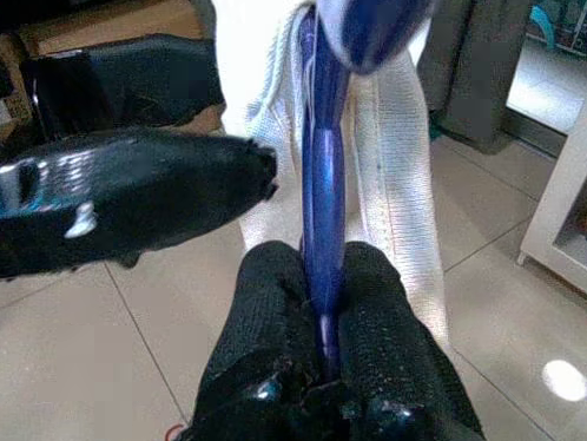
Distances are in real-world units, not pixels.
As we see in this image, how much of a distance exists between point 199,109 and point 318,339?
102mm

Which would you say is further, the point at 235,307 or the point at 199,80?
the point at 199,80

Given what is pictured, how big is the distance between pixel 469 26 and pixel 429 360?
1.293 m

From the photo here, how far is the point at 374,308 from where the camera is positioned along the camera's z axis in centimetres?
7.2

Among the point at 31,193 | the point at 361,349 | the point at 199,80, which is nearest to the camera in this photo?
the point at 361,349

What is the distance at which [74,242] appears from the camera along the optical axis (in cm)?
9.2

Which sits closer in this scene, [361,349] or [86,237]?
[361,349]

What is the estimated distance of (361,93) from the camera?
0.121m

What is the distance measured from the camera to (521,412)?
2.857ft

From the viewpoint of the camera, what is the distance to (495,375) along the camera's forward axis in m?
0.919

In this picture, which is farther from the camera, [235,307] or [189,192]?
[189,192]

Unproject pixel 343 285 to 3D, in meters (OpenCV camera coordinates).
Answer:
(0.008, 0.011, 0.079)

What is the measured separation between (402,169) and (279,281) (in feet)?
0.218

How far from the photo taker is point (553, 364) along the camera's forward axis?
92.0 cm

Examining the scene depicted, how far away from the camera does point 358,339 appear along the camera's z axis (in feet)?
0.221

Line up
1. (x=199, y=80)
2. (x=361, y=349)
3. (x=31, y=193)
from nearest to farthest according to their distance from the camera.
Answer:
(x=361, y=349), (x=31, y=193), (x=199, y=80)

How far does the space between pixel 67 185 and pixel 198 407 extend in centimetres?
4.9

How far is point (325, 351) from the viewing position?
0.072 m

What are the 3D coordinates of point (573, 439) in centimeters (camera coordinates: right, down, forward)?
(49.6, 38.8, 83.2)

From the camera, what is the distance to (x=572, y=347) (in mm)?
937

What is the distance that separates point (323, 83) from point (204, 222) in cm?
4.1

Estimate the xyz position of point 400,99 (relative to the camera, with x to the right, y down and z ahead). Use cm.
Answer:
(2.8, -3.2, 12.5)

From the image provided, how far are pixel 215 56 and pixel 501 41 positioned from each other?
116.7cm
